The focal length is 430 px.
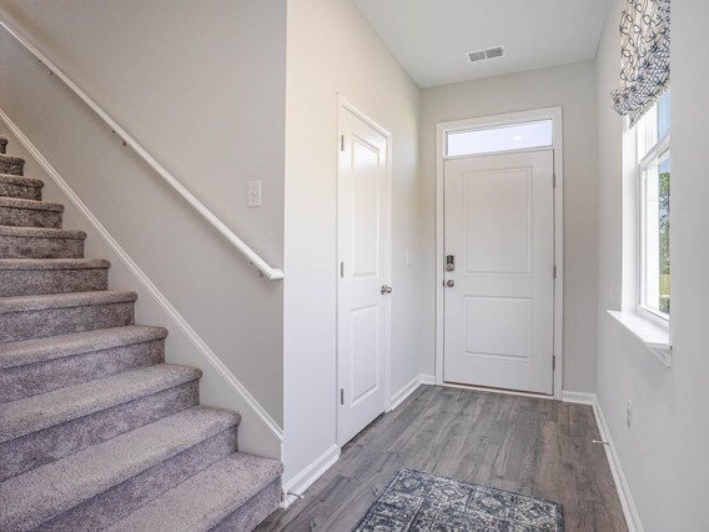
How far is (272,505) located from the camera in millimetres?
1950

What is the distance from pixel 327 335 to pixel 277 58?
4.68ft

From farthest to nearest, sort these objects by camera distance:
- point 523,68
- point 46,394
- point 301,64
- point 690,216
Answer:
point 523,68 → point 301,64 → point 46,394 → point 690,216

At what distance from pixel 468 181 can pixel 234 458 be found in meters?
2.95

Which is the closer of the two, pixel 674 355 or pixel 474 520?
pixel 674 355

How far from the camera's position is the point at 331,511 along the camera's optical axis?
1.96m

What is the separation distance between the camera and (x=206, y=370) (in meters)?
2.21

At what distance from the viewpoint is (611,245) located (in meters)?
2.70

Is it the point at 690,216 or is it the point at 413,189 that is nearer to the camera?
the point at 690,216

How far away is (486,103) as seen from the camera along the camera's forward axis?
3.84 meters

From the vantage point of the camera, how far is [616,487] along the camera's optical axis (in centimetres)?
218

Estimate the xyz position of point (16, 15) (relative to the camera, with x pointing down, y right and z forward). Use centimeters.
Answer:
(-166, -224, 287)

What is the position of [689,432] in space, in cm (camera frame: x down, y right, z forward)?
(45, 90, 117)

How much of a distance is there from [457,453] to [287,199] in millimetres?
1767

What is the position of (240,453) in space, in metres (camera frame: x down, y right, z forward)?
(0.91, -0.55, 2.10)

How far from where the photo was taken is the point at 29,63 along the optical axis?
2856mm

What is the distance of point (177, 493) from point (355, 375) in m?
1.26

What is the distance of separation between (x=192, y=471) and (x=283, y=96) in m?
1.72

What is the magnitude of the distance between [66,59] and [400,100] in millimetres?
2339

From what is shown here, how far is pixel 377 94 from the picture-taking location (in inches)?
123

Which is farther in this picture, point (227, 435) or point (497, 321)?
point (497, 321)

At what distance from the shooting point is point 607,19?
2.84 metres

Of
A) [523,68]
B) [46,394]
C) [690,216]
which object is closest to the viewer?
[690,216]
